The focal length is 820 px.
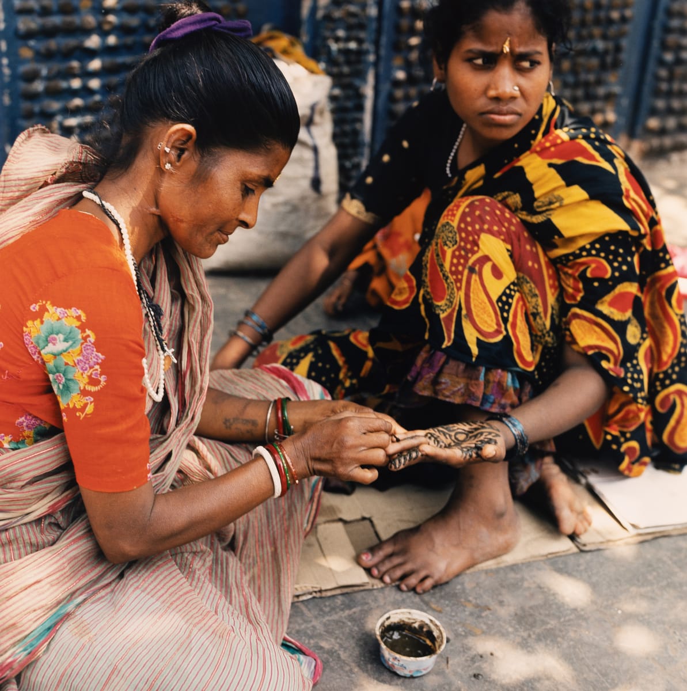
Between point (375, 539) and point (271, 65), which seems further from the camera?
point (375, 539)

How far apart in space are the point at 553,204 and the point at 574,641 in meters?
1.17

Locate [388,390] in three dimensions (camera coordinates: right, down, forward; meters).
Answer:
(0.14, 0.14, 2.65)

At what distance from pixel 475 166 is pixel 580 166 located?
0.31 metres

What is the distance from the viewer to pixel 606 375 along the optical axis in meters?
2.34

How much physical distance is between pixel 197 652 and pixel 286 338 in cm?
195

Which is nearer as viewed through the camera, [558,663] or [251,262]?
[558,663]

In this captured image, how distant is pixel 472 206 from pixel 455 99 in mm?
335

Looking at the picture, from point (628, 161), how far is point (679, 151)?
3659 millimetres

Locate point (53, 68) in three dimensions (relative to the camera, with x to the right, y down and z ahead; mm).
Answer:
(-1248, -1192, 3547)

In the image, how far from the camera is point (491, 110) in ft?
7.59

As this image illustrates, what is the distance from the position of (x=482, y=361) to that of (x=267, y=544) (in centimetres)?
75

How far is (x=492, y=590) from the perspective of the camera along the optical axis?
2.28m

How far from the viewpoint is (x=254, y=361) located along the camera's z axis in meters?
2.83

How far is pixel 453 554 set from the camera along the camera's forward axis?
2.30 m

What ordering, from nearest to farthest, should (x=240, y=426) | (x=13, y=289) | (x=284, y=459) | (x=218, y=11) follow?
(x=13, y=289) < (x=284, y=459) < (x=240, y=426) < (x=218, y=11)

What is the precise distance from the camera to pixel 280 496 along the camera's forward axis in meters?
1.86

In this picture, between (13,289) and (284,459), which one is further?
(284,459)

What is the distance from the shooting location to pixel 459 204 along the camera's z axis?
232cm

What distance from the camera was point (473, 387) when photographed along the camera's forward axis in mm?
2256

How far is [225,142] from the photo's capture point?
1608 millimetres

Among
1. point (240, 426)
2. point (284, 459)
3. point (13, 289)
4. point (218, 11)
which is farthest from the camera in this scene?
point (218, 11)

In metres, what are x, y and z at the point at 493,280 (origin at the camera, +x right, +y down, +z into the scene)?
(0.41, -0.18, 2.25)
